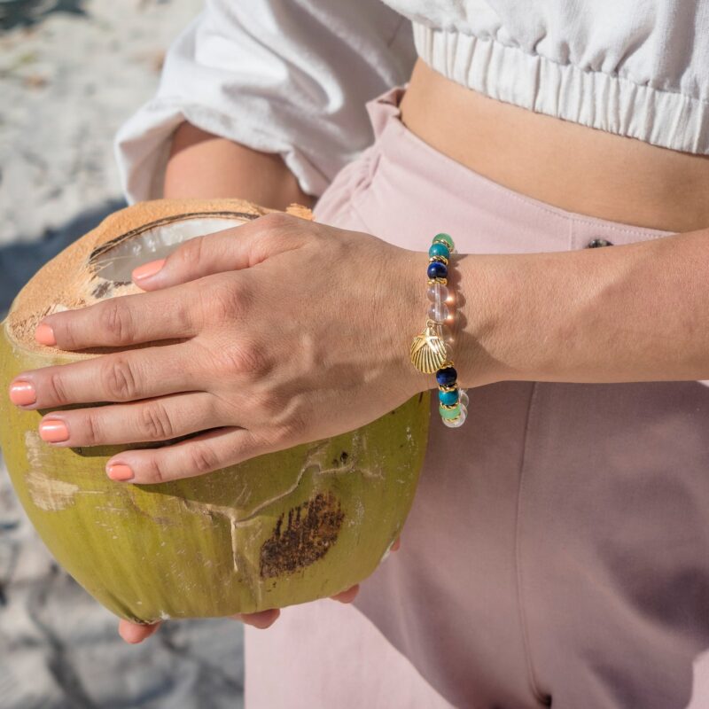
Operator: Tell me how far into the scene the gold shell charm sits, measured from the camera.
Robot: 49.6 cm.
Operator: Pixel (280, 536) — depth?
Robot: It's 55.3 cm away.
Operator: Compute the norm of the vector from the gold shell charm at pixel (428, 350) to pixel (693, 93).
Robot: About 16.4 cm.
